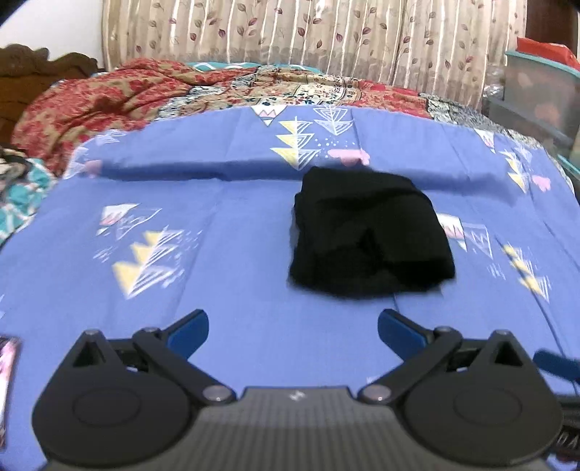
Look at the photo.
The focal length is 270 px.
Which is further into the scene, the curtain seen at x=290, y=36 or the blue bedsheet seen at x=236, y=217?
curtain

How far apart are point x=355, y=161 and point x=71, y=288 in real space, point to point (inches)?
20.0

Who is nearer to the camera, point x=103, y=266 or point x=458, y=344?
point x=458, y=344

In this picture, how far from the camera is point x=393, y=75 (inches)?
39.6

What distance is point x=310, y=283 from the camera at (inches)?
12.1

What depth would a depth sensor at the camera report for point x=71, y=288 (inches)?
10.6

Where along the depth axis is point x=105, y=394, counting from the camera (inches)?
1.9

